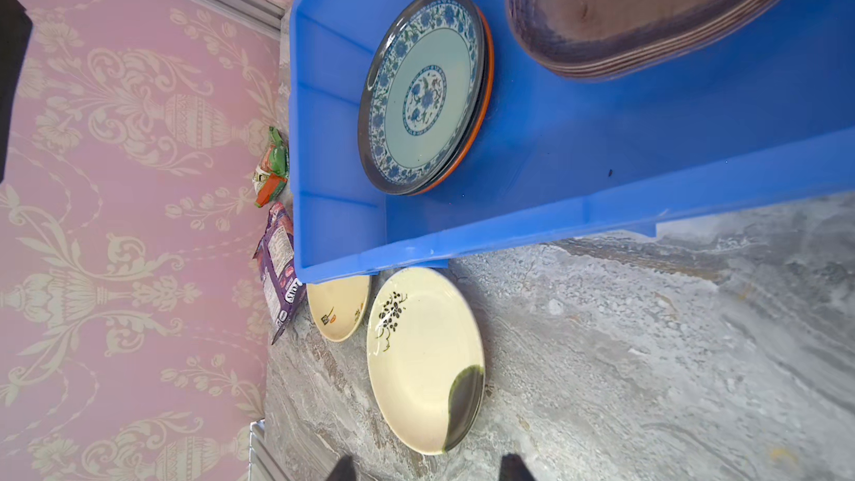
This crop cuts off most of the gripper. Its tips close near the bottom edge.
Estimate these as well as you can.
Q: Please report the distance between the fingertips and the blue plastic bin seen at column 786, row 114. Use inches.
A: I'd put it at 8.1 inches.
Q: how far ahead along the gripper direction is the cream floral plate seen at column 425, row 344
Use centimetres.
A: Around 20.2 centimetres forward.
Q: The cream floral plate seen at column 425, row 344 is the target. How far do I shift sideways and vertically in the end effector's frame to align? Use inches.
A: It's 0.1 inches right and 4.4 inches down in the gripper's frame.
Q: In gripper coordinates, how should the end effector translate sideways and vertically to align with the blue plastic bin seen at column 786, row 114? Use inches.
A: In the gripper frame, pointing the fingers straight at the blue plastic bin seen at column 786, row 114 calls for a shift of 6.3 inches right and 3.0 inches up.
